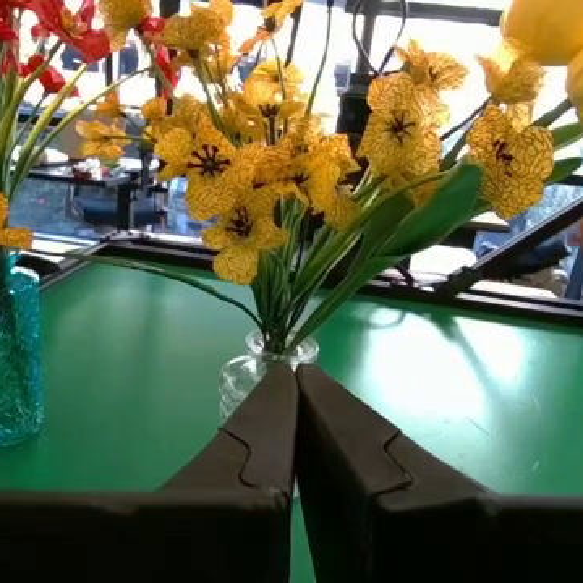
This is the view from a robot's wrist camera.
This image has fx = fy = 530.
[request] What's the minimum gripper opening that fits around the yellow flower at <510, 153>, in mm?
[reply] Around 25 mm across.
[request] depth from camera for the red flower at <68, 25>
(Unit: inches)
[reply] About 8.2 in from the camera.
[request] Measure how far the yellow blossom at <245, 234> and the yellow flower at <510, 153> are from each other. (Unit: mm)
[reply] Close to 90 mm.
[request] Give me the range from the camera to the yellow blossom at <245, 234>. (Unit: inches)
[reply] Looks like 7.2 in.
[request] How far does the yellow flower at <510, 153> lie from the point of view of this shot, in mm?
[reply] About 167 mm.
